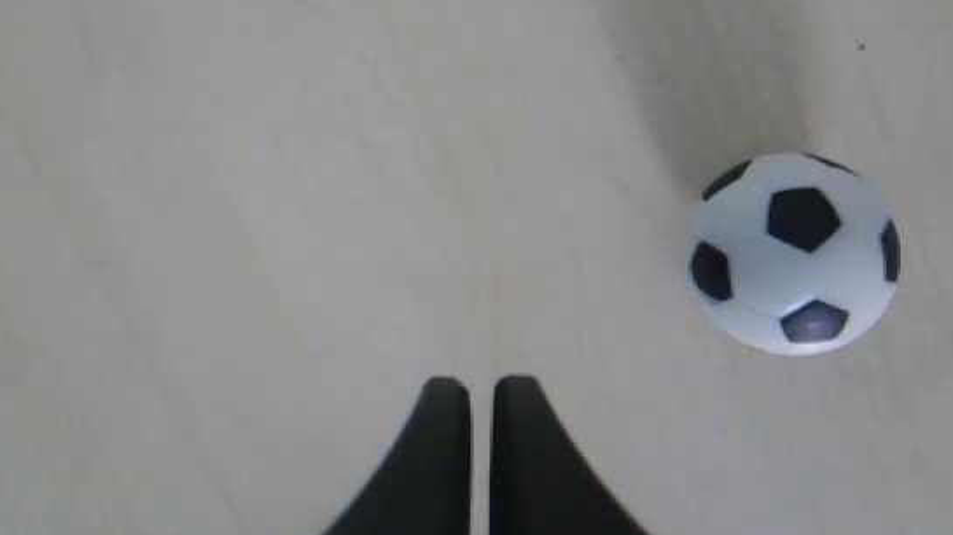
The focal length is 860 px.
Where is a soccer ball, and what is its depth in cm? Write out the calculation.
Position in the image: (794, 264)
Endpoints: (794, 154), (794, 355)
Apparent size = 355 - 154 = 201 px
Real size ≈ 3.3 cm
Depth = focal length * real size / apparent size = 860 * 3.3 / 201 = 14.1 cm
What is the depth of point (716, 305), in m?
0.14
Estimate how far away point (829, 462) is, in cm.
17.3
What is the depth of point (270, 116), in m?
0.17
